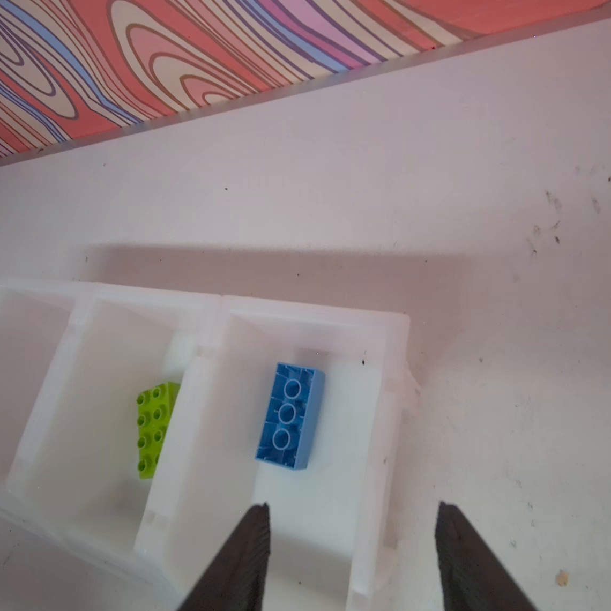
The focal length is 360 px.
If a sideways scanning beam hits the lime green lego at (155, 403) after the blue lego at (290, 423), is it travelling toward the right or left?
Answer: left
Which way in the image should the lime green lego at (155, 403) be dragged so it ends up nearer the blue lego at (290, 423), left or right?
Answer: right
